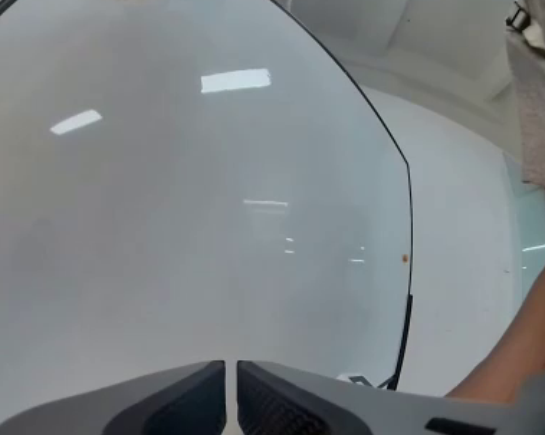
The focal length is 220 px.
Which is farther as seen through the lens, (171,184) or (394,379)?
(394,379)

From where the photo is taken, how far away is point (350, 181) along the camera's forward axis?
1.556ft

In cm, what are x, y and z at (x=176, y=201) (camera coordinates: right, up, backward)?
(-9.4, 1.8, -20.1)

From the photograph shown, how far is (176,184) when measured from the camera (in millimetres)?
203

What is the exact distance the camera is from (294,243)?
0.314 meters

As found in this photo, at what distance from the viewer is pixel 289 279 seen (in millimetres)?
300

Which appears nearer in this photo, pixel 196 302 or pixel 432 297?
pixel 196 302

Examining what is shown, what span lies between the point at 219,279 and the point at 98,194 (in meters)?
0.146

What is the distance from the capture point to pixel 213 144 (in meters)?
0.241

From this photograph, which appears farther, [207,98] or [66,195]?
[207,98]

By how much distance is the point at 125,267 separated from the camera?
0.158m

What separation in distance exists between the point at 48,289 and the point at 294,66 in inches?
19.62

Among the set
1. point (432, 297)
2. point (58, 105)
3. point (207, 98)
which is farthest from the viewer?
point (432, 297)

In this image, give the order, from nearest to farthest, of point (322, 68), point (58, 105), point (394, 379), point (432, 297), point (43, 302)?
1. point (43, 302)
2. point (58, 105)
3. point (322, 68)
4. point (394, 379)
5. point (432, 297)

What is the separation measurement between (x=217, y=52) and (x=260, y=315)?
1.184 feet

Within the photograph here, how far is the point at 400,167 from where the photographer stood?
844 millimetres

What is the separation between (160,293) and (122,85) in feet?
0.704

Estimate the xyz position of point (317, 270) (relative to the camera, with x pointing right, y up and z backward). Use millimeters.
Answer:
(74, -85, -347)

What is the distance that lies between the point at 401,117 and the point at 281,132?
1534mm

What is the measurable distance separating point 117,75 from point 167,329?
26.5 centimetres

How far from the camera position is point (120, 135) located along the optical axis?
170 mm

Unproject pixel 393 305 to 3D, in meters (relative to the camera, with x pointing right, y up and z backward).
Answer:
(0.396, -0.266, -0.630)

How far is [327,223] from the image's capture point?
38.4 cm
